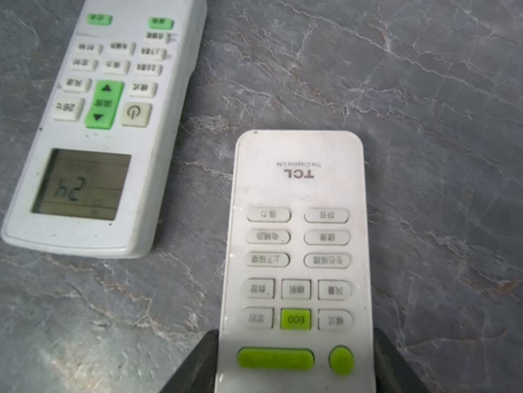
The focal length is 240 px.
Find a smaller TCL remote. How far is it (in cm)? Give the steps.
Pixel: (297, 245)
Endpoints: (223, 282), (370, 282)
Size in pixels = 370 - 223 = 147 px
True size: about 5.5 cm
Depth = focal length * true size / size in pixels = 240 * 5.5 / 147 = 9.0 cm
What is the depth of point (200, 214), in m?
0.114
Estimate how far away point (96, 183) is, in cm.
10.1
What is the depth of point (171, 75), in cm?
11.2
